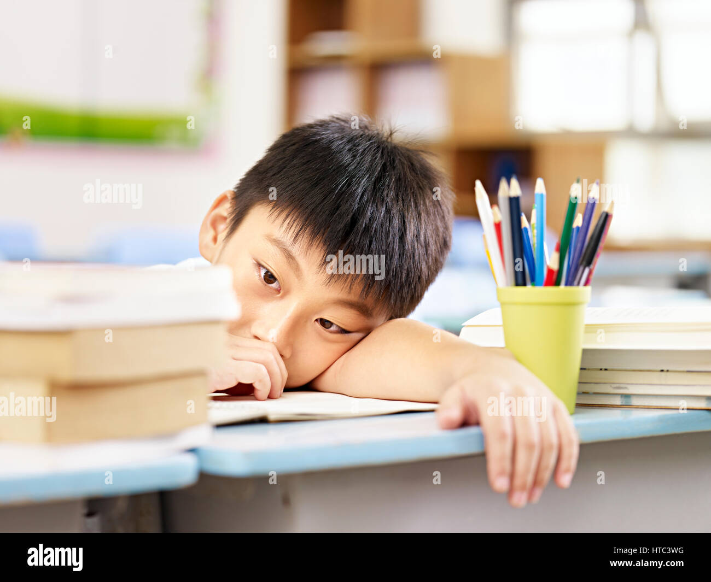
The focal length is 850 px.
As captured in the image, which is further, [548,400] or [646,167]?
[646,167]

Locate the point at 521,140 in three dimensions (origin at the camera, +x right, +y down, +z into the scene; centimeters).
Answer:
(94, -85, 481)

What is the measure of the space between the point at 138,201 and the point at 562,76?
8.19 ft

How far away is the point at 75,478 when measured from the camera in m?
0.46

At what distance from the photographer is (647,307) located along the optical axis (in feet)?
2.67

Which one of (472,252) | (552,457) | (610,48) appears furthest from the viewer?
(610,48)

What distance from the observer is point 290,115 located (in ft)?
17.6

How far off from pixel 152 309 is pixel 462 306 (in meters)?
2.05

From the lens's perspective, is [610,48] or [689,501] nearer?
[689,501]

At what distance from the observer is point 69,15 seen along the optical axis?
14.1 feet

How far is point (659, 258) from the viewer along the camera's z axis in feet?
13.1

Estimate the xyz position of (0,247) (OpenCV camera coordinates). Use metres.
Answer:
(-1.36, -0.17, 3.24)

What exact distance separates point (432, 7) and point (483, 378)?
493cm

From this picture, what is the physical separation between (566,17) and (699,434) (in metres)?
4.55

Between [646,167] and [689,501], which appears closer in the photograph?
[689,501]

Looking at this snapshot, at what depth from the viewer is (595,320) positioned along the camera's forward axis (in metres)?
0.75

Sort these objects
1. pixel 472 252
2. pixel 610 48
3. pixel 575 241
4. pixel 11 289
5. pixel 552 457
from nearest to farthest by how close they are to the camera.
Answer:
pixel 11 289 → pixel 552 457 → pixel 575 241 → pixel 472 252 → pixel 610 48

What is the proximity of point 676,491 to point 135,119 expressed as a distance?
4.19 metres

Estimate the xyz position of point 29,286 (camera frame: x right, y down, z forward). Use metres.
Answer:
(-0.18, 0.00, 0.47)

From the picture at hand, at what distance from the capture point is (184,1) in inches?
184

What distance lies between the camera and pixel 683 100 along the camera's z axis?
185 inches

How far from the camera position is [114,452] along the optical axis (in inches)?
18.8
